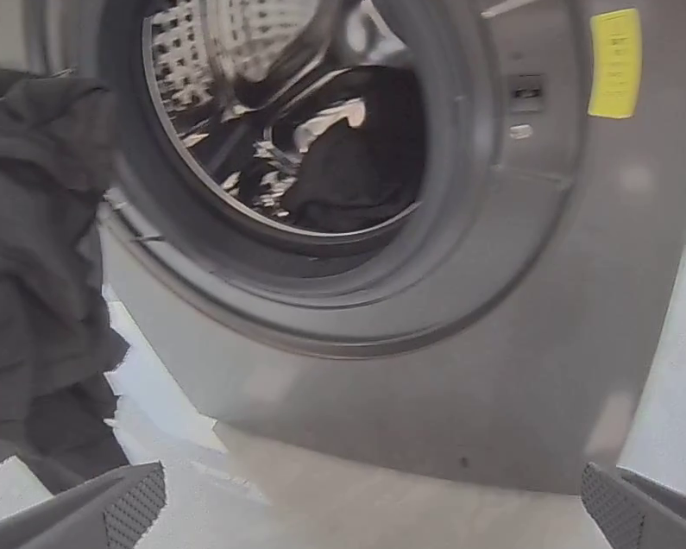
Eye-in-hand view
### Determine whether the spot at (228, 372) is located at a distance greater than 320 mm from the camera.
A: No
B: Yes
B

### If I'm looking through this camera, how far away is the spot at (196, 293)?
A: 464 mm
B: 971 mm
A

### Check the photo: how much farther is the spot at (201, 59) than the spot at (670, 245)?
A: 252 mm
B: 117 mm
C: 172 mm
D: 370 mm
D

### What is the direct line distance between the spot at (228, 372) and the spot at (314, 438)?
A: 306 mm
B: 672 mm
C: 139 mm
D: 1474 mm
C

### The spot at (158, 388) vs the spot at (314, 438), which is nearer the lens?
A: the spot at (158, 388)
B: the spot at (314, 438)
B

